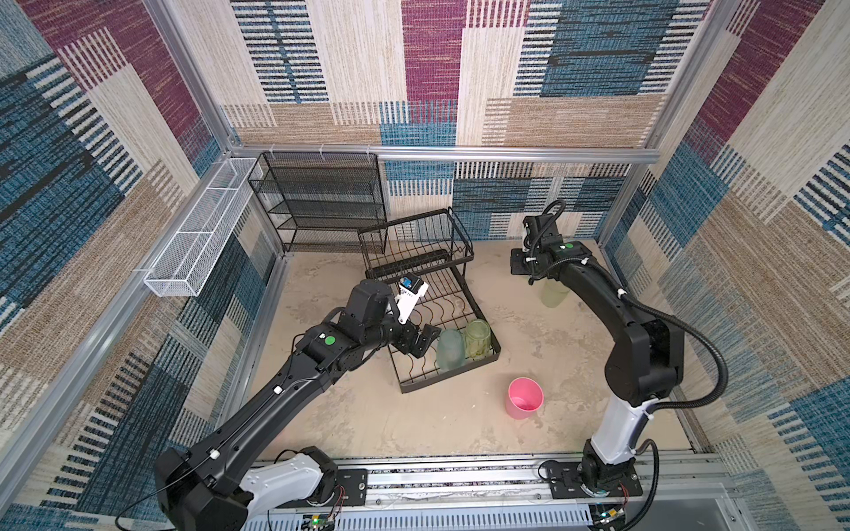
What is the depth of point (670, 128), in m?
0.92
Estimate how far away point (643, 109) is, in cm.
90.8
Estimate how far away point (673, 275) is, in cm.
92.0
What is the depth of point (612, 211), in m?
1.16
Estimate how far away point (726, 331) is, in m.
0.75
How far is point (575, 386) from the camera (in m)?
0.90
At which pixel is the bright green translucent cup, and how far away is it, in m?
(477, 331), 0.891 m
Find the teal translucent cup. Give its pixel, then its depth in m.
(451, 348), 0.832 m
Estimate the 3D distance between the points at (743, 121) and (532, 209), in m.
0.57
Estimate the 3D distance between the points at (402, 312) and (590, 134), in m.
0.77
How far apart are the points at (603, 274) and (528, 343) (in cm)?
43.4
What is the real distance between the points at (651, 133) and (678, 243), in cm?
32.1
